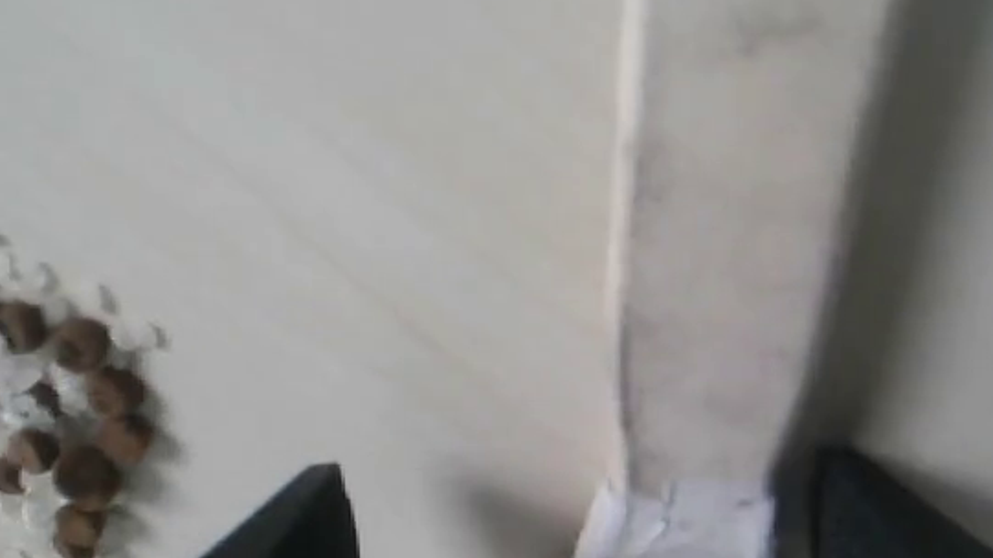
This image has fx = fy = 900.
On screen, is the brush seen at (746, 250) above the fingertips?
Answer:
Yes.
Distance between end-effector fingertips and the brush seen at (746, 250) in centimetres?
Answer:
4.4 cm.
